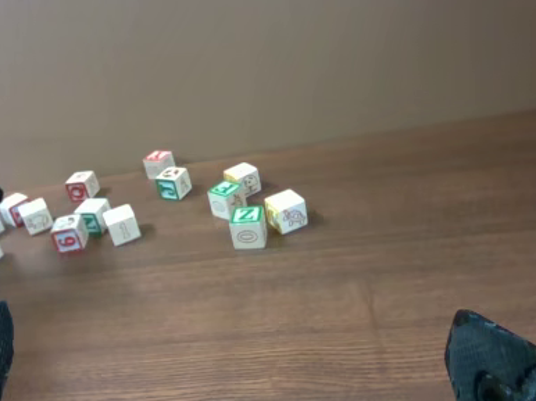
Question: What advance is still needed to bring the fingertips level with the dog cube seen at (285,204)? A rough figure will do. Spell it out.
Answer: Thirty-one centimetres

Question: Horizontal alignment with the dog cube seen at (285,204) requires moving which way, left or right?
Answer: Right

